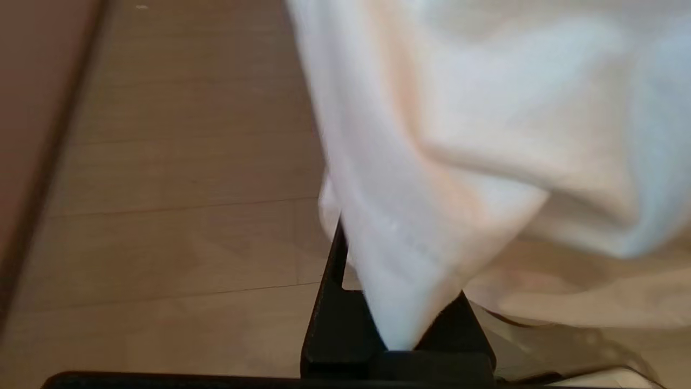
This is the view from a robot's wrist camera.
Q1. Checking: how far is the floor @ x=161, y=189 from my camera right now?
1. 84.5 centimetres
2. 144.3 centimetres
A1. 1

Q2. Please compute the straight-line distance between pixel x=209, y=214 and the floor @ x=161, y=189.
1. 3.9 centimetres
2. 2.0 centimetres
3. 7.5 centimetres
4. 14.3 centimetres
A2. 4

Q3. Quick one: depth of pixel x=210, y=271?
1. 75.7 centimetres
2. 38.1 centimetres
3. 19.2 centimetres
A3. 1

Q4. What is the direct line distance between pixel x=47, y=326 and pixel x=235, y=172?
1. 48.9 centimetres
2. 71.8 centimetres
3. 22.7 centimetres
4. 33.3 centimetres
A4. 1

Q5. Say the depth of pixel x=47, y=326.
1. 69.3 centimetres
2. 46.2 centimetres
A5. 1

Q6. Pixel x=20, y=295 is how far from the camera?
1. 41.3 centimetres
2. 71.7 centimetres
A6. 2

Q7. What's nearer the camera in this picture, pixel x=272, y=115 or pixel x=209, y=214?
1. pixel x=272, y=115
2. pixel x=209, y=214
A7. 2

